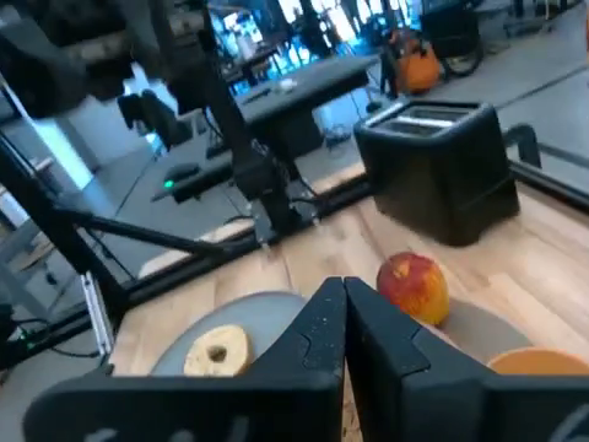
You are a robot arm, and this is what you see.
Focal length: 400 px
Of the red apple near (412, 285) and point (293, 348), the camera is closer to point (293, 348).
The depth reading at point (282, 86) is 137.2 cm.
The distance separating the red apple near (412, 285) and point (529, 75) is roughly 371.2 cm.
